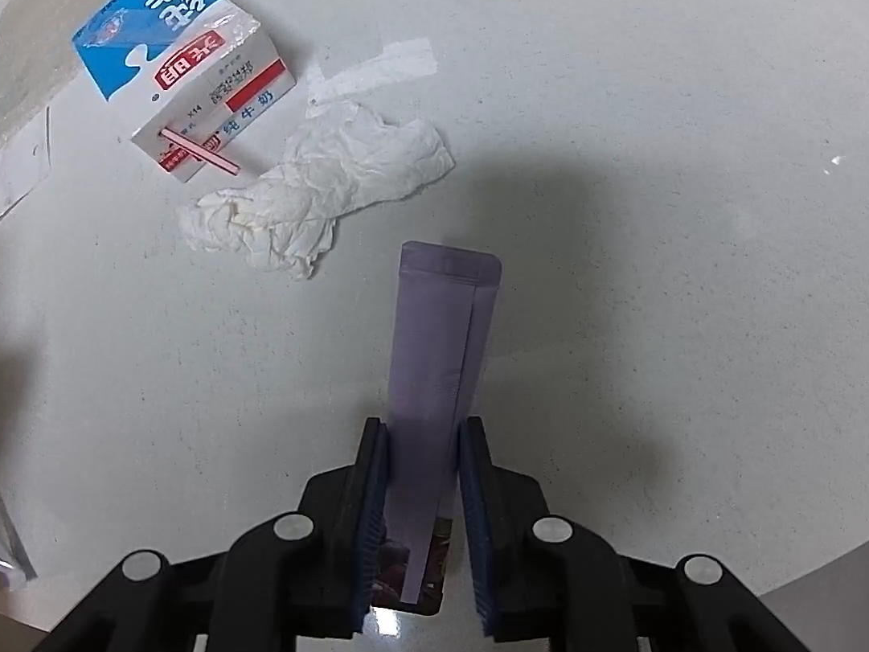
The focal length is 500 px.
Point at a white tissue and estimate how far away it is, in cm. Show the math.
Position in the image: (345, 161)
Edge pixels: (231, 252), (419, 120)
Apparent size = sqrt((419 - 231)**2 + (252 - 120)**2) = 230 px
Real size ~ 7.5 cm
Distance from the camera = focal length * real size / apparent size = 500 * 7.5 / 230 = 16.3 cm
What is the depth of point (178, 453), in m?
0.159
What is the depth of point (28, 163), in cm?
20.6
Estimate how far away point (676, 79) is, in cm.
16.6
